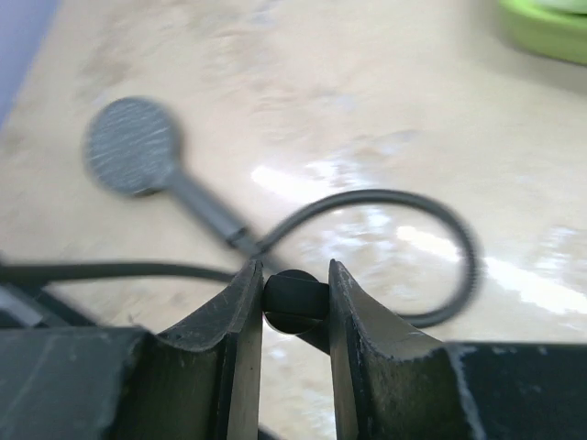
Input: Tell me how far into the scene the spot at (202, 35) sits, measured from the camera. Use centimetres.
Output: 44.6 centimeters
Input: i need the depth for the spot at (136, 139)
Use centimetres.
Output: 41.8 centimeters
Input: The spot at (530, 217) — depth, in centimetres?
Output: 32.0 centimeters
